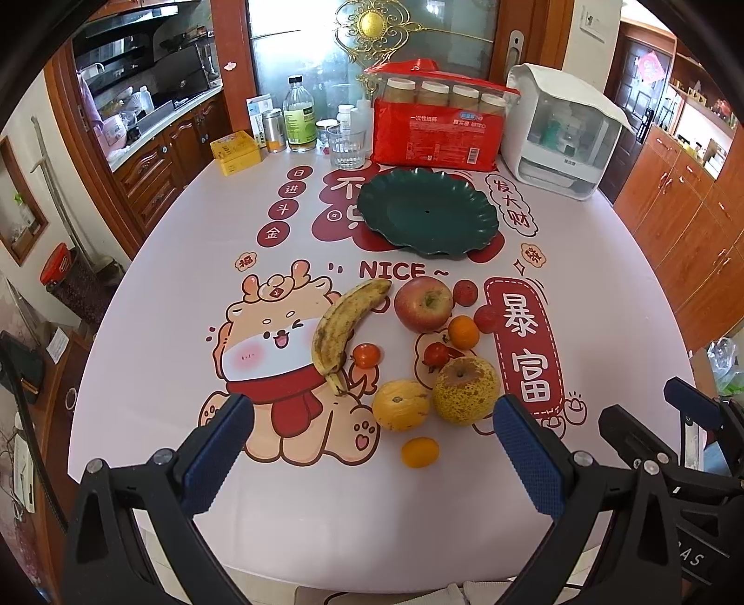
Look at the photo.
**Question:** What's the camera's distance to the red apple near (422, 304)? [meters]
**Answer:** 0.29 m.

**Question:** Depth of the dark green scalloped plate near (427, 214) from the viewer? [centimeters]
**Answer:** 44 cm.

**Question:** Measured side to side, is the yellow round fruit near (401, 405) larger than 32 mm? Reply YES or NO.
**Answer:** YES.

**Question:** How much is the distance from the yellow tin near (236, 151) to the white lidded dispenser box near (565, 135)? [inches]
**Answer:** 29 in.

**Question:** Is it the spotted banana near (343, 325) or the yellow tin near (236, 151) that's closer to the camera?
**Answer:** The spotted banana.

